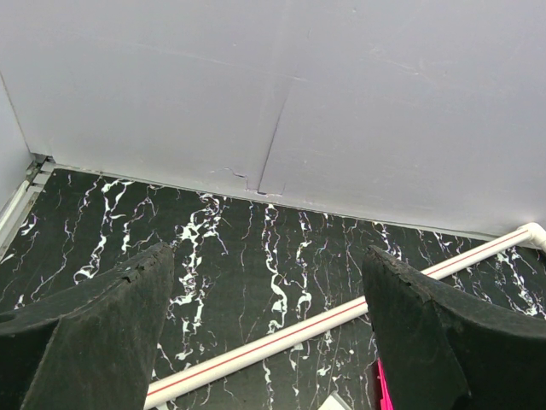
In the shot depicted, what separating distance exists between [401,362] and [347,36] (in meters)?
0.466

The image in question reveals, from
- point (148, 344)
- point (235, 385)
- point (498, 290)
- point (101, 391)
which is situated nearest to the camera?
point (101, 391)

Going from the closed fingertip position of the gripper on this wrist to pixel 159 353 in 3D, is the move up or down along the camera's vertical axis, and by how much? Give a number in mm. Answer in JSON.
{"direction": "down", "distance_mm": 170}

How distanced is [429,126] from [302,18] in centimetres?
26.7

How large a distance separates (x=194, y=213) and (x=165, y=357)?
0.240 meters

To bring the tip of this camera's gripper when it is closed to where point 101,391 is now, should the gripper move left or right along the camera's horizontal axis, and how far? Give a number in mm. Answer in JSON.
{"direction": "left", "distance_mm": 38}

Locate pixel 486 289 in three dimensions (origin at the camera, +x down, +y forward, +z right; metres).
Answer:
(0.152, 0.659, 0.386)

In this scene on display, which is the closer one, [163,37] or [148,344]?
[148,344]

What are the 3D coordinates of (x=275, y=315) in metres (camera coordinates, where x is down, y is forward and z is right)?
(0.161, 0.536, 0.005)

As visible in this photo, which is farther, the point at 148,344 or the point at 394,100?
the point at 394,100

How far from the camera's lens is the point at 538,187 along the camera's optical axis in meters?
0.682

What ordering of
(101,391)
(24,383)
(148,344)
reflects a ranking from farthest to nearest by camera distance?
(148,344)
(101,391)
(24,383)

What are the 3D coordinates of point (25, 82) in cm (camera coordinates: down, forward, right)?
(-17.7, 52.7, -35.7)

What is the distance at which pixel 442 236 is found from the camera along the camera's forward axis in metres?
0.725

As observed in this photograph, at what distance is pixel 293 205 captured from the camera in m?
0.687

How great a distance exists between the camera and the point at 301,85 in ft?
1.751

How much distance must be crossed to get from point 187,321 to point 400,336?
443mm

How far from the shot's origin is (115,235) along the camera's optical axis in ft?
1.846

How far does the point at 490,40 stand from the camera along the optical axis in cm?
48.7

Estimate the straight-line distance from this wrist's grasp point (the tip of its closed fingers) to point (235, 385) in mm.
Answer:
379

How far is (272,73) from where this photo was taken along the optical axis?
519 mm

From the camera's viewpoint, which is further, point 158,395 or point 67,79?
point 67,79

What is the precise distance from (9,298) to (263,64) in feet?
1.491

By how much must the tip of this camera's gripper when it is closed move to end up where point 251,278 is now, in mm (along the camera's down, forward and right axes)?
(94, 418, -31)

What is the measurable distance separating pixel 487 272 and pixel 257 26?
1.941 feet

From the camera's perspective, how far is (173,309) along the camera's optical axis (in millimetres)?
508

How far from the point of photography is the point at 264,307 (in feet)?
1.778
